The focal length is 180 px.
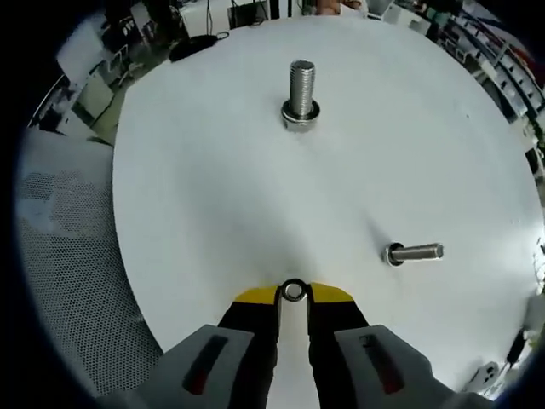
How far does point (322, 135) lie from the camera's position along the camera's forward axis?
0.160 metres

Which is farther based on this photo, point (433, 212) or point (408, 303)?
point (433, 212)

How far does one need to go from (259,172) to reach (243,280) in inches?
3.52

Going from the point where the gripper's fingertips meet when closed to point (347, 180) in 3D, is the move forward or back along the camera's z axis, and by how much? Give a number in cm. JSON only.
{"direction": "forward", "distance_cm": 1.9}

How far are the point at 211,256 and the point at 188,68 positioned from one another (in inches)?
12.47

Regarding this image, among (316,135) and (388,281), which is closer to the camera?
(388,281)

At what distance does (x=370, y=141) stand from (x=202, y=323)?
0.228m

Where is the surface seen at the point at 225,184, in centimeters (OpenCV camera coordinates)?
(-5.2, -1.8, 14.9)

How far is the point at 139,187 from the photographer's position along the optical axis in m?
0.153

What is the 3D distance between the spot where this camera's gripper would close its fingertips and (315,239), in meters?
0.032

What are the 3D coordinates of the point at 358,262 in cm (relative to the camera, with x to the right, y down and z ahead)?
(5.6, 4.5, 12.8)

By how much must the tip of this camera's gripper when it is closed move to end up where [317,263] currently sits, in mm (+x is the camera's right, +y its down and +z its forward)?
(12, -11, 2)

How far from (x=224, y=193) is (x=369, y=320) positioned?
0.162 m

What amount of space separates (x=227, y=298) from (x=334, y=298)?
0.085 metres

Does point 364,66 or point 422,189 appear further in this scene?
point 364,66

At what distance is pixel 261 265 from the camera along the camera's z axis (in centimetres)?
13.0

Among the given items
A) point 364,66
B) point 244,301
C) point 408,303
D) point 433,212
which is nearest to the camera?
point 244,301

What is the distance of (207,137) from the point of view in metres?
0.164

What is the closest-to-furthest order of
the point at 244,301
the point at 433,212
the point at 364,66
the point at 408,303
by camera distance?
the point at 244,301
the point at 408,303
the point at 433,212
the point at 364,66

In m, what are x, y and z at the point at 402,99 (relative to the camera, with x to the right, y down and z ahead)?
(0.162, -0.147, 0.179)

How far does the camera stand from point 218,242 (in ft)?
0.445

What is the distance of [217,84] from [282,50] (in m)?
0.126

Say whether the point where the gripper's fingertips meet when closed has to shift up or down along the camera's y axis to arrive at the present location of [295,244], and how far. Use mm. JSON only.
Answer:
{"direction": "up", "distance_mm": 25}

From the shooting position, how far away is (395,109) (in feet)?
0.566

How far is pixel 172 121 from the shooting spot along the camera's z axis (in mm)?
176

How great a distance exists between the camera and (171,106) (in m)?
0.186

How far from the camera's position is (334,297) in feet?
0.272
